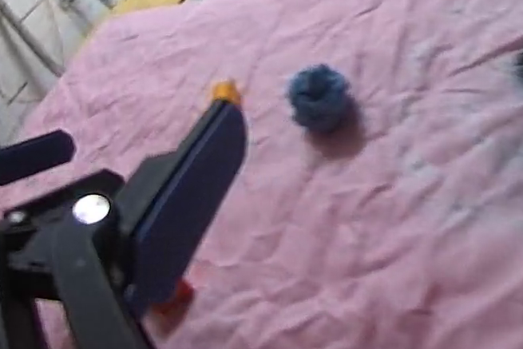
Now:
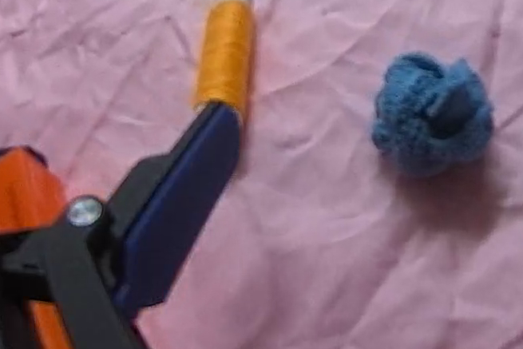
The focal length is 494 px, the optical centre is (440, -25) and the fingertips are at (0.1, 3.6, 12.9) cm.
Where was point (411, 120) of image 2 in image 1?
[299, 97]
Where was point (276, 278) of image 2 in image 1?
[254, 202]
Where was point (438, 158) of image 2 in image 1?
[318, 113]
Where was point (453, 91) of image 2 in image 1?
[315, 78]
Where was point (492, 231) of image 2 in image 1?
[359, 149]
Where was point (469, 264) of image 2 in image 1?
[348, 168]
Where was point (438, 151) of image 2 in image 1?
[316, 108]
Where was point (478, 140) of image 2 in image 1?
[339, 101]
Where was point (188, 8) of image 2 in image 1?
[203, 98]
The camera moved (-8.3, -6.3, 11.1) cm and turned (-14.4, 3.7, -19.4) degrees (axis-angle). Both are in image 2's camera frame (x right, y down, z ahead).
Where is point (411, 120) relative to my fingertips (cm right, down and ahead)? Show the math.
Same point in image 1: (299, 97)
Lens distortion: small
Without the rotation = (299, 97) rotated by (14.4, -3.7, 19.4) degrees = (255, -85)
Disparity in y = -85 - 120 = -205 px
Pixels from centre = -85 - (-25) = -60 px
Depth = (focal length * move down - pixels from centre * move ahead) / disparity = (494 * (-6.3) - (-60) * 11.1) / (-205) = (-3112.2 - (-666)) / (-205) = -2446.2 / (-205) = 11.9 cm
Right of the camera = (x - centre x) * depth / focal length = (411 - 440) * 11.9 / 494 = -0.7 cm
Down from the camera = (y - centre y) * depth / focal length = (120 - (-25)) * 11.9 / 494 = 3.5 cm
Offset = (right, down, depth) - fingertips = (-0.7, 3.5, 11.9) - (0.1, 3.6, 12.9) = (-0.8, -0.1, -1.0) cm
Is that point where the fingertips would close? yes
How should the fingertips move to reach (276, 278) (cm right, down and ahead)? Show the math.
Same point in image 1: (254, 202)
Lens distortion: large, but it mostly cancels out here
Without the rotation = (254, 202) rotated by (14.4, -3.7, 19.4) degrees = (187, -4)
Disparity in y = -4 - 278 = -282 px
Pixels from centre = -4 - (-25) = 21 px
Depth = (focal length * move down - pixels from centre * move ahead) / disparity = (494 * (-6.3) - 21 * 11.1) / (-282) = (-3112.2 - 233.1) / (-282) = -3345.3 / (-282) = 11.9 cm
Right of the camera: about -4.8 cm
Down from the camera: about 8.9 cm
Offset = (right, down, depth) - fingertips = (-4.8, 8.9, 11.9) - (0.1, 3.6, 12.9) = (-4.9, 5.3, -1.0) cm
Is that point where the fingertips would close? no
